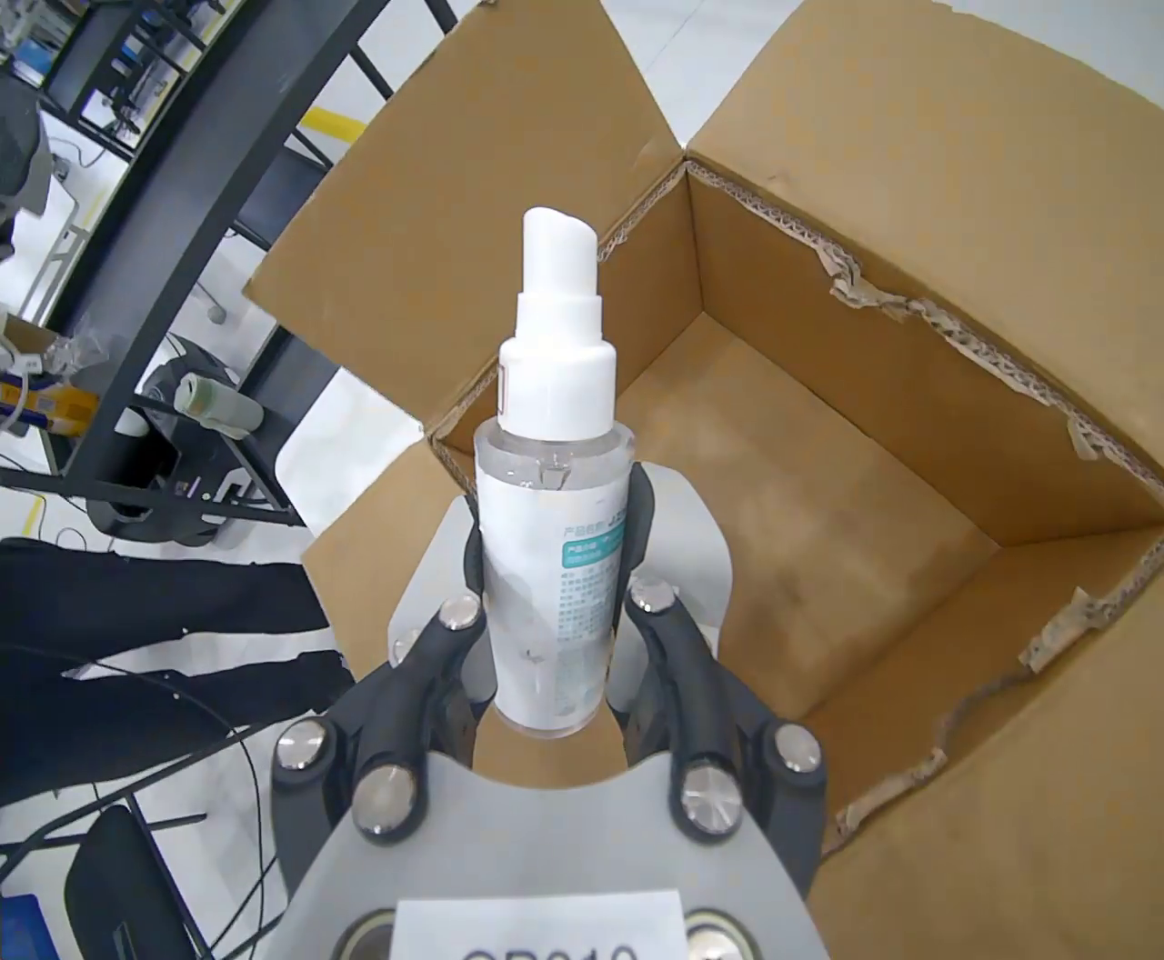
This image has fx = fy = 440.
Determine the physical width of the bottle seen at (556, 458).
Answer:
3.6 cm
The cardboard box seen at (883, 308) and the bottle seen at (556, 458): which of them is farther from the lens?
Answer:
the cardboard box
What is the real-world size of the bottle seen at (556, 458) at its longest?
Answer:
13.5 cm
